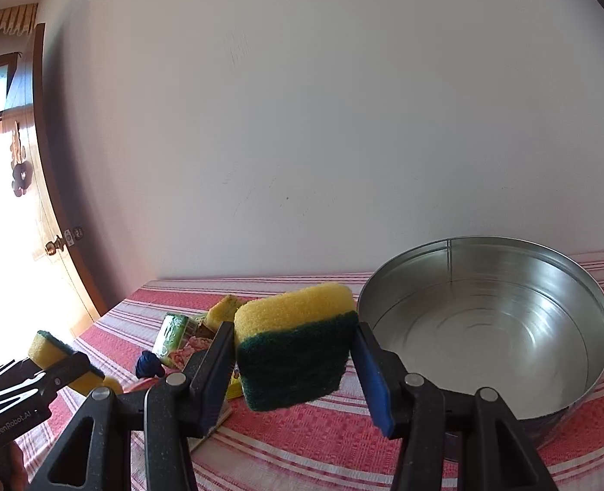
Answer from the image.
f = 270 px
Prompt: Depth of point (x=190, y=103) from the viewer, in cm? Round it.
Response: 42 cm.

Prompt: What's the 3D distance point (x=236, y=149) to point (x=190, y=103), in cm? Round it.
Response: 14 cm.

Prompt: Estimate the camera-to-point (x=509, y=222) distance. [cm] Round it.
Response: 31 cm.

